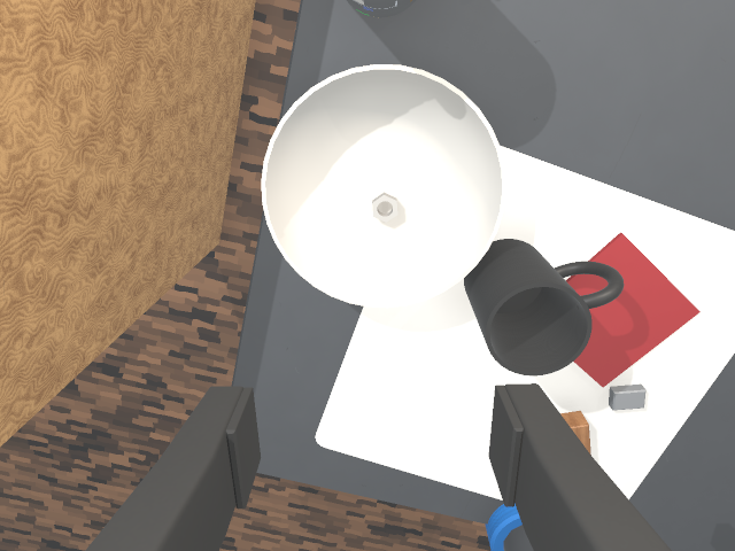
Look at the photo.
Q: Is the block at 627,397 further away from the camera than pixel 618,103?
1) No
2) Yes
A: 2)
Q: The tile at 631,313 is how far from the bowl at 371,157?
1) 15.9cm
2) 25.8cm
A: 2)
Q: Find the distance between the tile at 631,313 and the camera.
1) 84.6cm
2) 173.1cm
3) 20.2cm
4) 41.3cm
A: 4)
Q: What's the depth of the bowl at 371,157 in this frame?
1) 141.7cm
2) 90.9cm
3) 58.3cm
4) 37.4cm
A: 4)
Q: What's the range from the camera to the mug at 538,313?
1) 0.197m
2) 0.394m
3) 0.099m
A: 2)
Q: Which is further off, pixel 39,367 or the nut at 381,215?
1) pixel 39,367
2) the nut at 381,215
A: 1)
